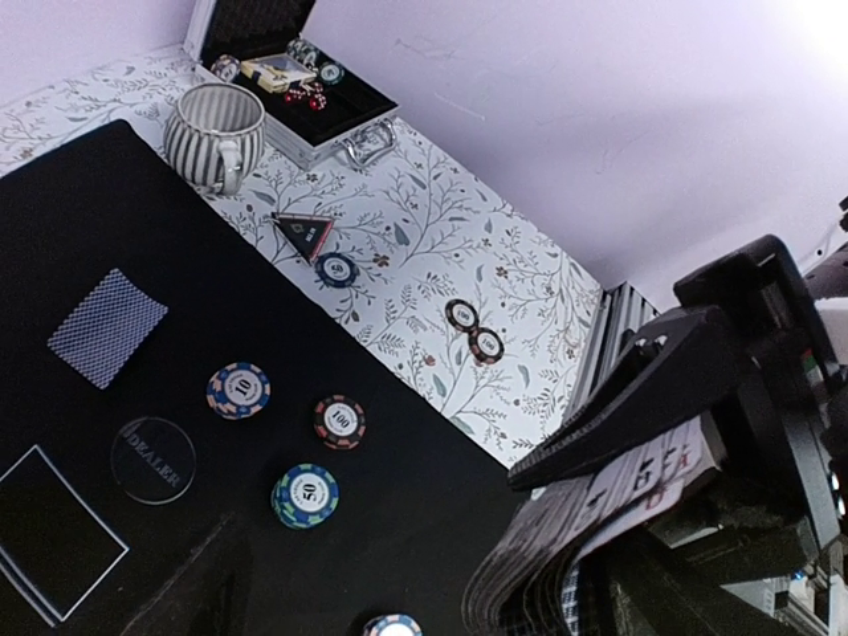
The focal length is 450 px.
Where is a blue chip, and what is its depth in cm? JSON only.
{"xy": [337, 270], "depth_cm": 42.0}
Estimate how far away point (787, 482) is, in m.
0.092
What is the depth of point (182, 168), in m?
0.361
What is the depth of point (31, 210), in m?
0.290
